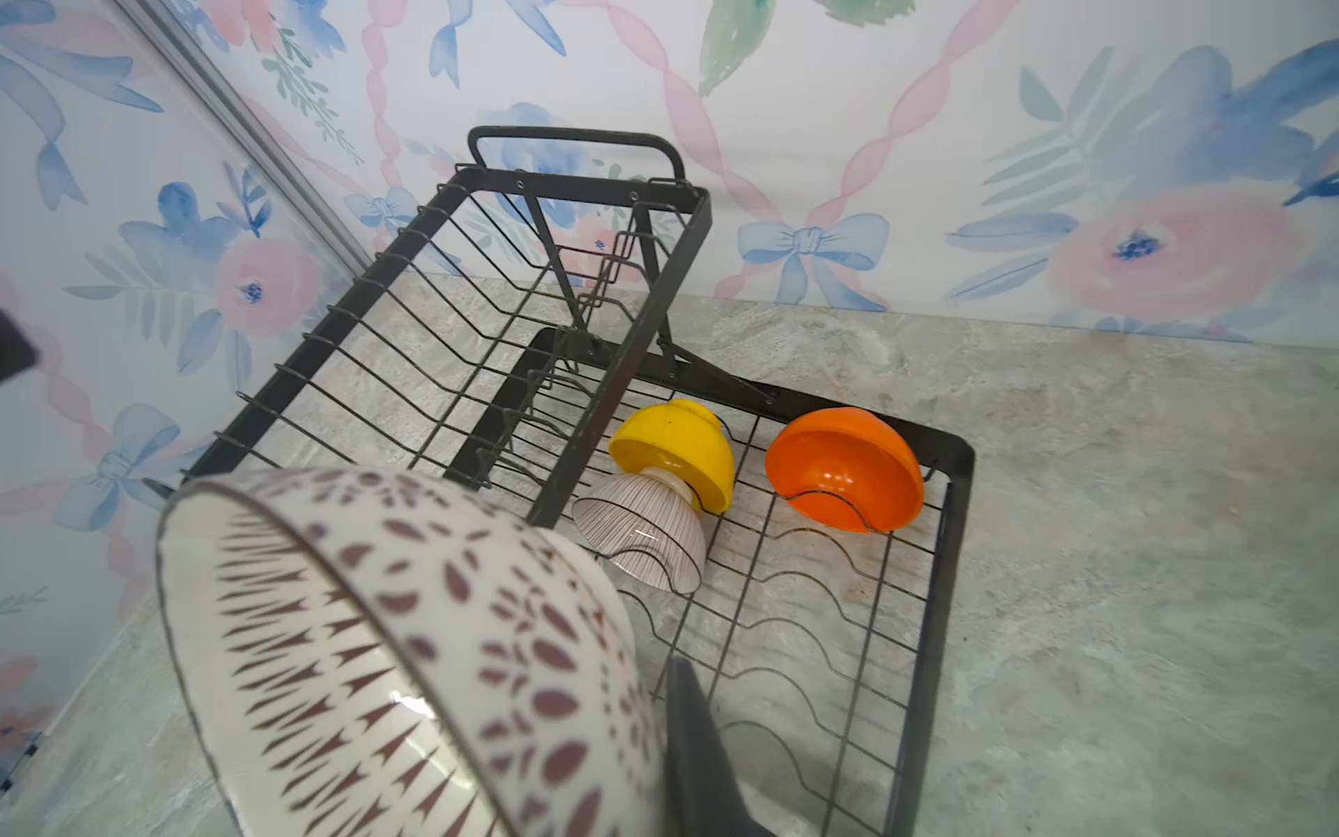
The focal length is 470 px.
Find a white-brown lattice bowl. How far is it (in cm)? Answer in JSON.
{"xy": [379, 577], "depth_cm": 5.3}
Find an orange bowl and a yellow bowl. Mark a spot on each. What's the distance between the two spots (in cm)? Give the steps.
Orange bowl: at (844, 469), depth ≈ 36.9 cm
Yellow bowl: at (671, 437), depth ≈ 35.2 cm
Gap in the image plane ≈ 14.0 cm
Depth gap = 36.9 - 35.2 = 1.7 cm
Straight-line distance = √(gap in the image plane² + depth gap²) = √(14.0² + 1.7²) = 14.1 cm
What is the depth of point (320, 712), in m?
0.114
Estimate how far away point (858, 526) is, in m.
0.383
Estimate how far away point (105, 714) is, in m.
0.477
